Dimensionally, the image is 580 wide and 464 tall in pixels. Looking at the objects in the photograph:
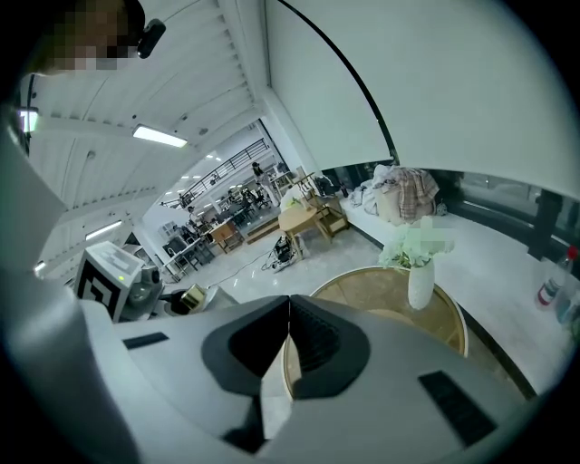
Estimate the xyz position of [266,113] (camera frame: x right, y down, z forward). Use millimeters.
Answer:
(-487, -2549, 2523)

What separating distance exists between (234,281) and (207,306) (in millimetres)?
2245

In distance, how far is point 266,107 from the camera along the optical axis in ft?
7.183

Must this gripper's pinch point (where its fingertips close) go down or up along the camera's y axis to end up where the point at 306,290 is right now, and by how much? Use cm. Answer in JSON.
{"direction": "down", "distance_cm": 54.1}

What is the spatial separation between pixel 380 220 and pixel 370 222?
0.185m

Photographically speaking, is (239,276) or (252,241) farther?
(252,241)

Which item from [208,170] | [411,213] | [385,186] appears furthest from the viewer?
[208,170]

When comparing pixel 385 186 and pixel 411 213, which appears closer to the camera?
pixel 411 213

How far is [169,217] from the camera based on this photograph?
3768 mm

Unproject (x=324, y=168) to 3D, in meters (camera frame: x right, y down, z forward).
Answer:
(0.567, -0.939, 2.016)

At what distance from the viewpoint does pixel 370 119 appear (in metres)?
0.679

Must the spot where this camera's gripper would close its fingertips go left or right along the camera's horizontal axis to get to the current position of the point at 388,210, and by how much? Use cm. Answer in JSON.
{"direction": "right", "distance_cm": 61.3}

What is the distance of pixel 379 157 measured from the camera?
2.699ft

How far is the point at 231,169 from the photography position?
3930 millimetres

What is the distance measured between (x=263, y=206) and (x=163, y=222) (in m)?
3.496

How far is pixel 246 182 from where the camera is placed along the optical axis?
13.315ft

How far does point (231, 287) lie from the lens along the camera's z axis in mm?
1947

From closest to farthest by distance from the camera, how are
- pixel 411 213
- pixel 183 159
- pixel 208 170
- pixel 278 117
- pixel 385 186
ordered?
pixel 411 213 → pixel 385 186 → pixel 278 117 → pixel 183 159 → pixel 208 170

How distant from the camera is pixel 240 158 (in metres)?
3.888

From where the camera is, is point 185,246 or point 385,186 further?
point 185,246

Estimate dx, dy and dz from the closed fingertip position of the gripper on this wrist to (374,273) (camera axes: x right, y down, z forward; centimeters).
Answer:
(38.4, 14.7, 42.2)

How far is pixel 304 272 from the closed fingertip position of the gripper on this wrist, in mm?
1446

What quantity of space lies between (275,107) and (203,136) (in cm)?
197.3

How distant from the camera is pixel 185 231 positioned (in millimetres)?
3978

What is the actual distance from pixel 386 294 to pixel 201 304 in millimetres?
692

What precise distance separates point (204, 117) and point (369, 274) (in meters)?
3.539

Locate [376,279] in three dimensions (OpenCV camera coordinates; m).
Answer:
(0.388, 0.229, 0.525)
